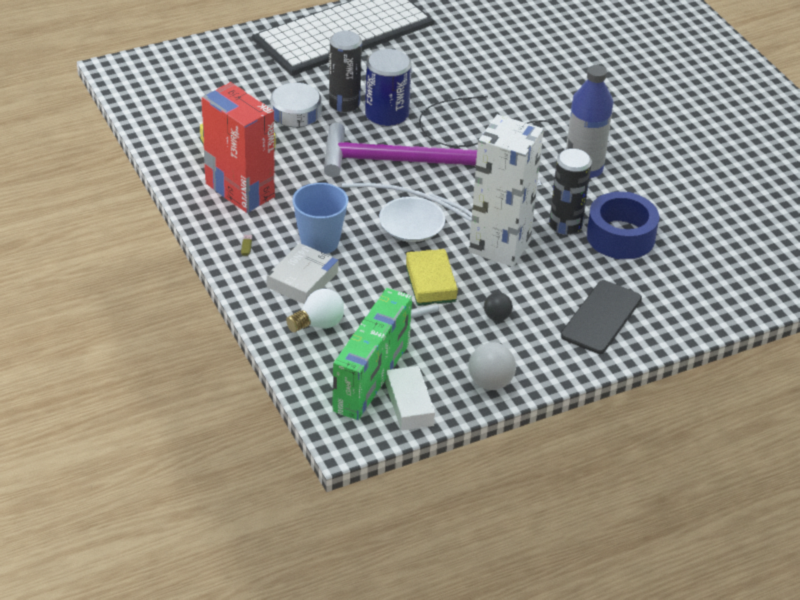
From this vantage point, how far off is the box at column 238, row 147? Use a full sentence. Answer: Along the camera's viewing axis, the box at column 238, row 147 is 268 cm out.
Find the real distance, not the image one, between the box at column 238, row 147 and the phone at column 601, row 317. Use a full sentence. Answer: The real-world distance between the box at column 238, row 147 and the phone at column 601, row 317 is approximately 60 cm.
From the camera, how far is the sponge at column 431, row 277? Use a full sentence. Answer: The camera sees the sponge at column 431, row 277 at a depth of 262 cm.
Check: the bowl at column 412, row 219 nearer than 140 cm to camera? Return a boolean. Answer: False
